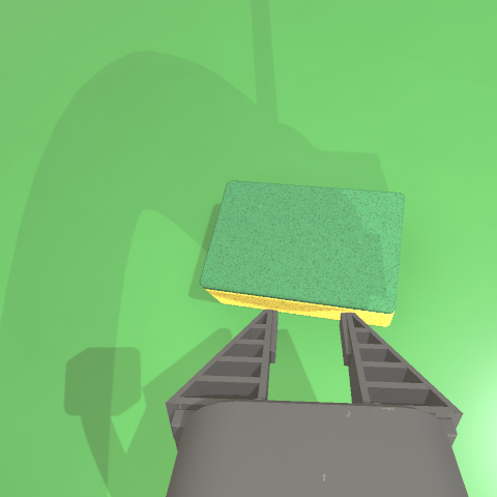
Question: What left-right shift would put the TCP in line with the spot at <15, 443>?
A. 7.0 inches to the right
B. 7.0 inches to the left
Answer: B

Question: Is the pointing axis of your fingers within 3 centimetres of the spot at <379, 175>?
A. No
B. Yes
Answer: A

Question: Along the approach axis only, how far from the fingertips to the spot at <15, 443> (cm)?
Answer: 0.6 centimetres

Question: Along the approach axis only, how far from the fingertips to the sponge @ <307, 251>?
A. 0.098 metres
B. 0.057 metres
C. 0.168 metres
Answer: B

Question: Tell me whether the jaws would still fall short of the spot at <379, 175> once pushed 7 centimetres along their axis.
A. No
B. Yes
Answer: B

